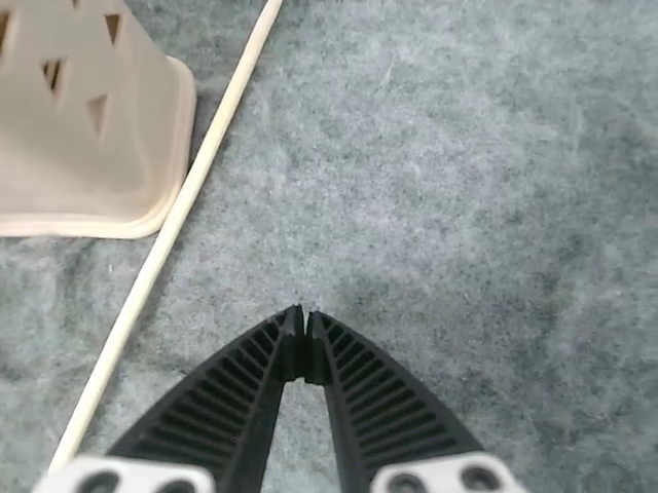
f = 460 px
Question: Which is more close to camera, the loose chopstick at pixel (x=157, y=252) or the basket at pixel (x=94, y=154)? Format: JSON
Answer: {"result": "basket"}

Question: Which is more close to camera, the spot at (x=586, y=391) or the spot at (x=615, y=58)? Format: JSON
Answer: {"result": "spot at (x=586, y=391)"}

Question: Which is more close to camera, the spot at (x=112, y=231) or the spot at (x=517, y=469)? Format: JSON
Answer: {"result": "spot at (x=517, y=469)"}

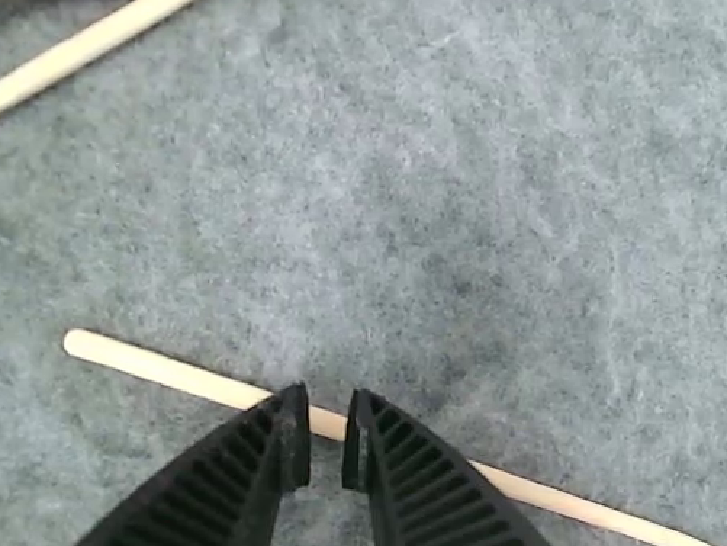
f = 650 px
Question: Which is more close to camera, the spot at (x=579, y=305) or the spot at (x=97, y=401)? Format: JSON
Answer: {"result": "spot at (x=97, y=401)"}

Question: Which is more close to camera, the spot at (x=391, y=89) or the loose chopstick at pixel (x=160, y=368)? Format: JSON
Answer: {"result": "loose chopstick at pixel (x=160, y=368)"}

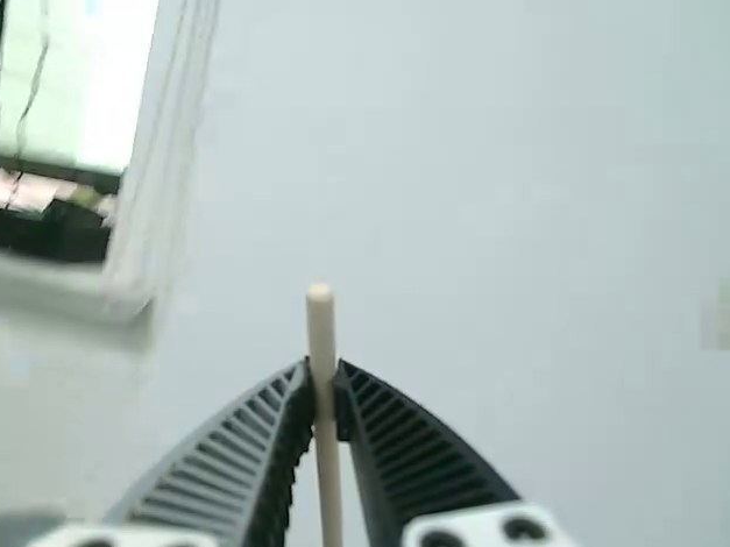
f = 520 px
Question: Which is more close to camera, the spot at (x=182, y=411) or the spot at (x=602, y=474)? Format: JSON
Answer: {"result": "spot at (x=602, y=474)"}

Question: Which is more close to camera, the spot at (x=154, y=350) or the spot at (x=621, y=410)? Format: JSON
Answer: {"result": "spot at (x=621, y=410)"}

